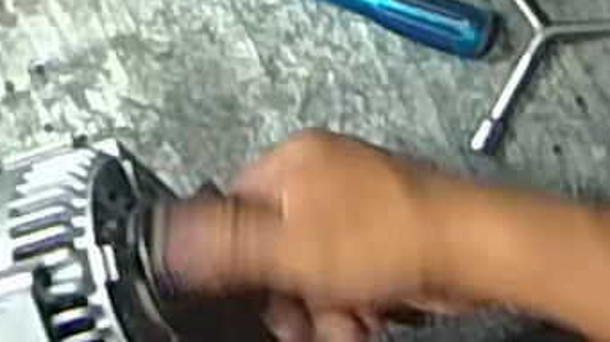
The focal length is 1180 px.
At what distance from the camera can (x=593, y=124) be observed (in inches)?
23.92

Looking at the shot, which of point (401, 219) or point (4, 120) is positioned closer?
point (401, 219)

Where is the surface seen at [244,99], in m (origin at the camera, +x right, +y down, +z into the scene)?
(-0.033, -0.039, 0.647)

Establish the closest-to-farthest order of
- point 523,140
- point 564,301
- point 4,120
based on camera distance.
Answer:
point 564,301
point 523,140
point 4,120

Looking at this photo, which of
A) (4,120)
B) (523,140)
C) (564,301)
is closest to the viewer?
(564,301)

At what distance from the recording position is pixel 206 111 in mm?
652

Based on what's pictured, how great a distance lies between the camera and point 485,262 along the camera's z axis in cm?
47.0

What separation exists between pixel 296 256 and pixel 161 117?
0.666 feet

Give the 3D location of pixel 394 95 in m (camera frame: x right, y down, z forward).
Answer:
(0.048, -0.040, 0.631)

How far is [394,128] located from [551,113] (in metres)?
0.09

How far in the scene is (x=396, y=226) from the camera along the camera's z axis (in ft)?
1.57

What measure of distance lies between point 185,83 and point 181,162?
4.3cm

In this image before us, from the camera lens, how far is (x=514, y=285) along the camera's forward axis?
0.47 meters

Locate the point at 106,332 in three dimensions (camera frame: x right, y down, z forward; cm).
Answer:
(-7.8, 6.4, 48.3)

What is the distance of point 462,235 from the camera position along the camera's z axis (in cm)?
47.2

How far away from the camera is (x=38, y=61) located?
67.2 centimetres

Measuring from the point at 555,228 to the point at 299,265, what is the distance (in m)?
0.10

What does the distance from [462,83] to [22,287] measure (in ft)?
0.85

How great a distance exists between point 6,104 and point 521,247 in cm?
33.6

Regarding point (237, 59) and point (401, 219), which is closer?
point (401, 219)

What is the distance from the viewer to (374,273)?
478 millimetres

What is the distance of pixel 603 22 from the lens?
1.971 feet

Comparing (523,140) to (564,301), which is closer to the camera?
(564,301)
